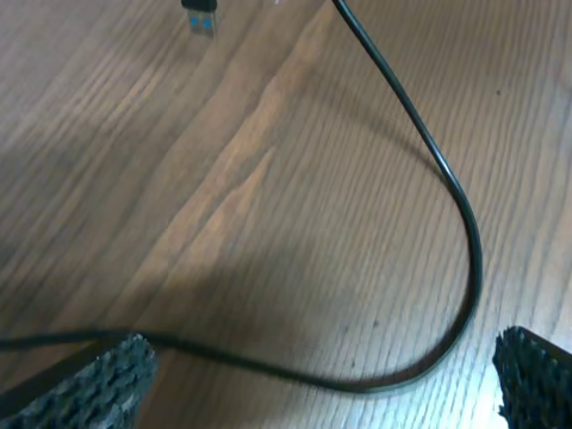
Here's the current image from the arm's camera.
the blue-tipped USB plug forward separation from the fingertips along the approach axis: 19.7 cm
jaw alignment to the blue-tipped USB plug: Left: 7.2 cm, then up: 7.0 cm
